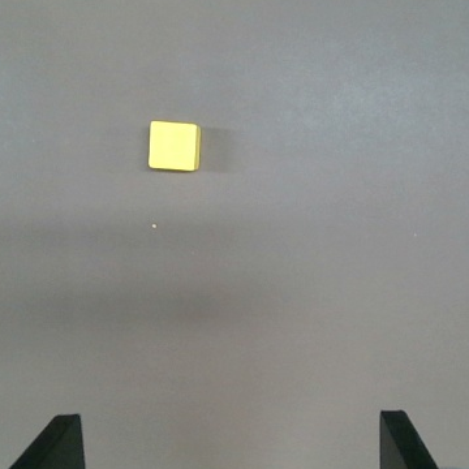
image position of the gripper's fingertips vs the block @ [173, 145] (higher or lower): lower
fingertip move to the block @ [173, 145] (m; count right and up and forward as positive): -0.084, 0.114, 0.395
